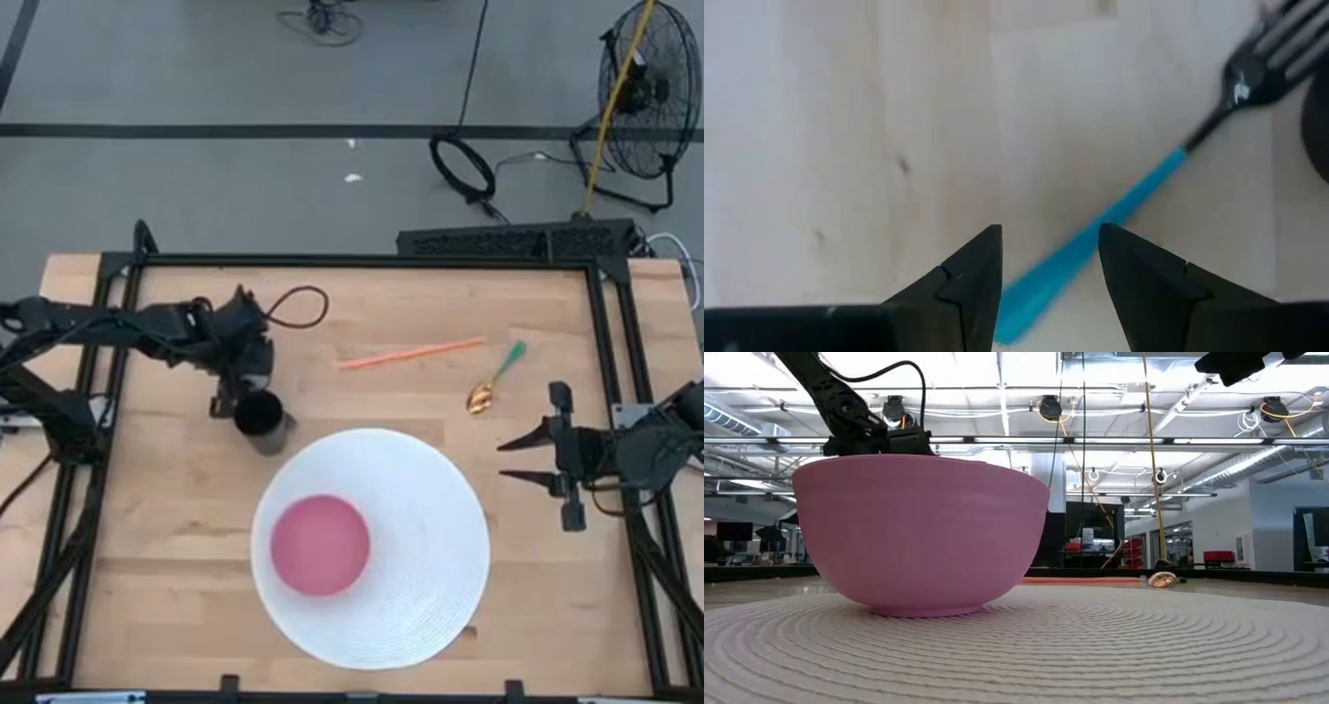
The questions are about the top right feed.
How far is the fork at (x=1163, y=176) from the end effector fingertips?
Roughly 1.8 in.

